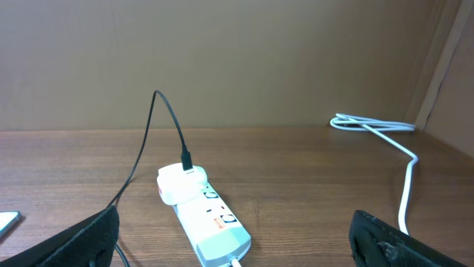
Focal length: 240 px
In the pointing direction, the distance still to close between the jaws and the phone is 7.3 inches.
To grasp the phone, the jaws have to slide left.
